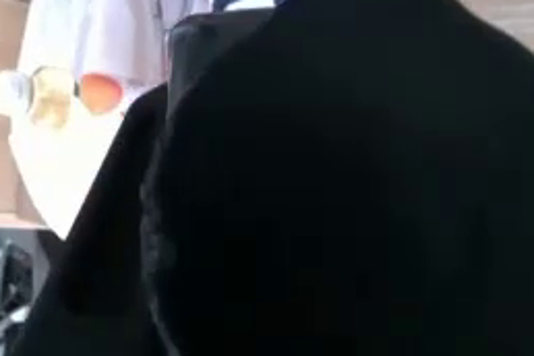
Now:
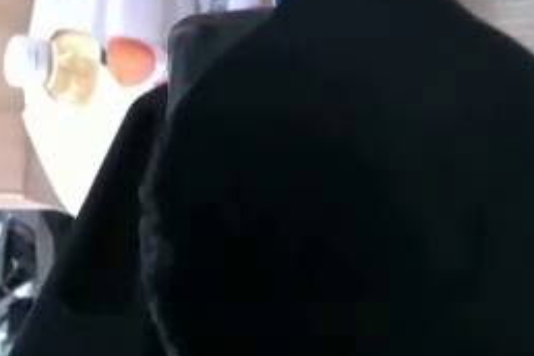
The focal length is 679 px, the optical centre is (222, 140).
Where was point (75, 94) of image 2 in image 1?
[53, 120]
